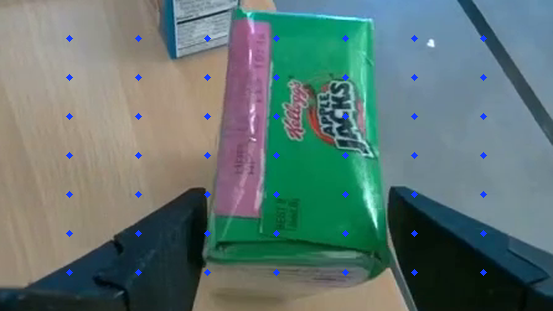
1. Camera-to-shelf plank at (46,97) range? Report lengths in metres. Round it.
0.2
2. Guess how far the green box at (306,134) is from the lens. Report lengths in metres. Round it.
0.1
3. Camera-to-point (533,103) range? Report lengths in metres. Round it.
1.6
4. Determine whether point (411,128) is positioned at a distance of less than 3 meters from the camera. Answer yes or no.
yes
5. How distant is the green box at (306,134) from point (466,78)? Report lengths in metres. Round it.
1.7
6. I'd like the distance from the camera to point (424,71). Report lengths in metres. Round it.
1.6
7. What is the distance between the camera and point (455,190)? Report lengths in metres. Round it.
1.4
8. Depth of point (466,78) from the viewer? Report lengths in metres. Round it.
1.6
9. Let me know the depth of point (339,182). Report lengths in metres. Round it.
0.1
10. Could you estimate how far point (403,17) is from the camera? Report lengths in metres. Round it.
1.7
